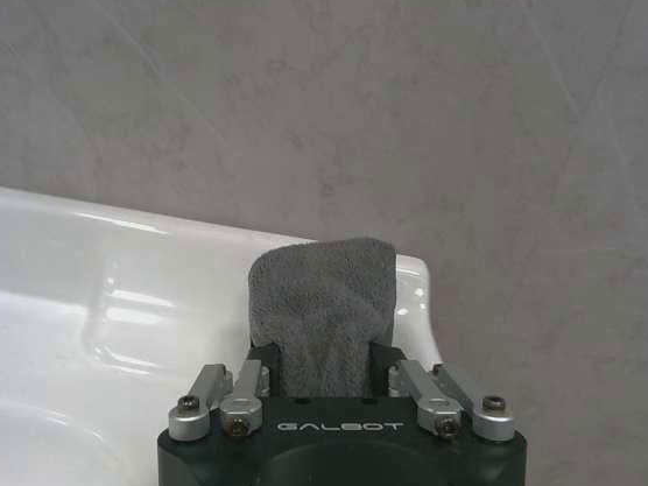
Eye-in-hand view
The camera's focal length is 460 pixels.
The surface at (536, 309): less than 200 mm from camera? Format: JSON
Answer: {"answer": false}
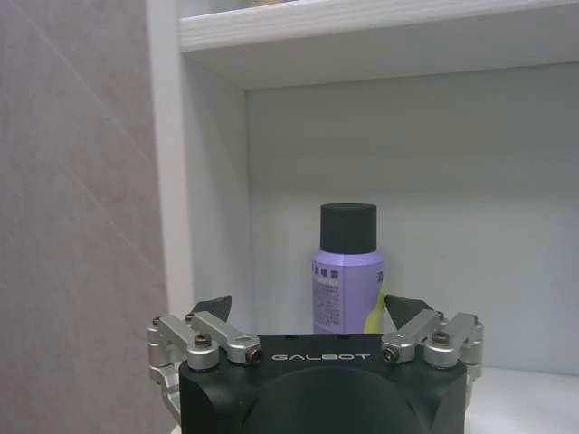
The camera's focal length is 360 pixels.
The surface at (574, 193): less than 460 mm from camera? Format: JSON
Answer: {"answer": true}
